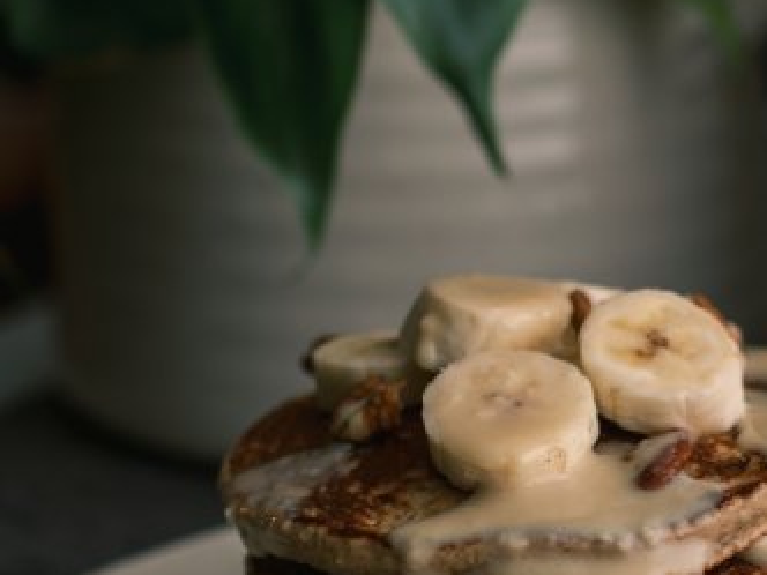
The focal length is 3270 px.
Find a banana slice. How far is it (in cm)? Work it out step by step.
Pixel: (486, 317)
Edges: (403, 329), (571, 308)
Apparent size = √((571 - 403)² + (329 - 308)²) = 169 px
Actual size ≈ 2.9 cm
Distance from the camera = focal length · actual size / apparent size = 3270 · 2.9 / 169 = 56.1 cm
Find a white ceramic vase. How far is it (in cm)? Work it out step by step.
Pixel: (407, 197)
Edges: (61, 294), (761, 93)
Apparent size = √((761 - 61)² + (294 - 93)²) = 728 px
Actual size ≈ 17.4 cm
Distance from the camera = focal length · actual size / apparent size = 3270 · 17.4 / 728 = 78.2 cm
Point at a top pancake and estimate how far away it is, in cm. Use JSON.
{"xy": [548, 520], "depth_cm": 51.9}
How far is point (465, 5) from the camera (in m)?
0.714
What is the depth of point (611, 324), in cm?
55.3
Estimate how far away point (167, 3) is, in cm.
74.5
